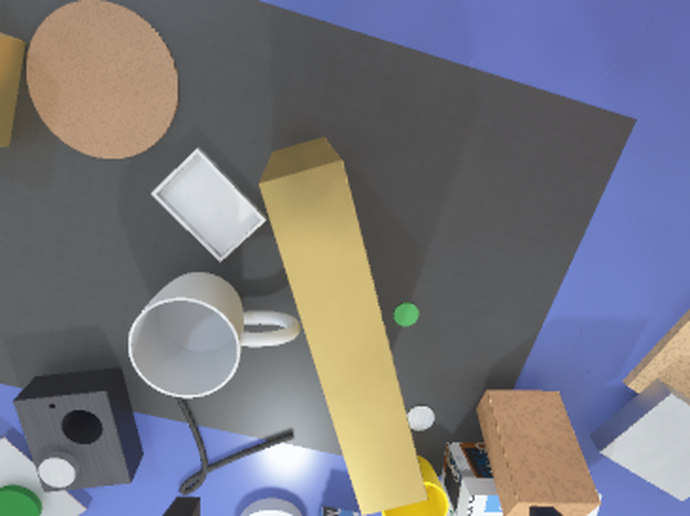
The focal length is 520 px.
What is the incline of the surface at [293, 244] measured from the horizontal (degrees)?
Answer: ~0°
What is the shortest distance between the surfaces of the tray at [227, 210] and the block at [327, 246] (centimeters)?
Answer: ~2 cm
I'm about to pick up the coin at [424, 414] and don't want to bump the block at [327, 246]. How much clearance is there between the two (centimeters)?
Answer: ~4 cm
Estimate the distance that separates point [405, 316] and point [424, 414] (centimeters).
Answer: ~10 cm
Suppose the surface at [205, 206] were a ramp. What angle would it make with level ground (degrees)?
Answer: ~0°
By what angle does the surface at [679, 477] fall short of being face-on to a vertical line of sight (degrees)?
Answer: ~8°
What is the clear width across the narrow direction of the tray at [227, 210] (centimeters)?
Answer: ~4 cm
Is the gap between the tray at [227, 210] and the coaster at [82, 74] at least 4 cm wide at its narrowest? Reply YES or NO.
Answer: NO
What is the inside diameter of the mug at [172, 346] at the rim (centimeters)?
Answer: ~7 cm
